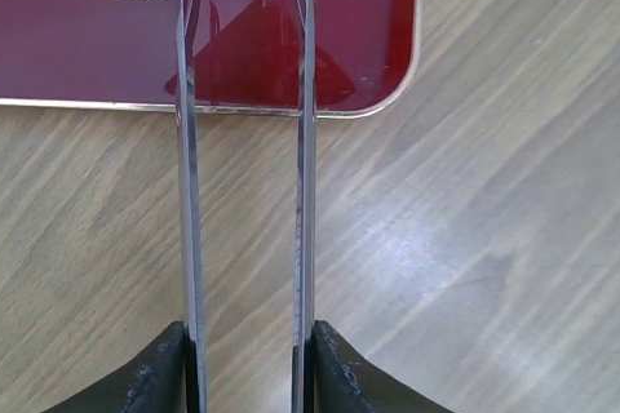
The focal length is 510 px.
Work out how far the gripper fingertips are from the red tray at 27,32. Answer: The gap is 17.5 cm.
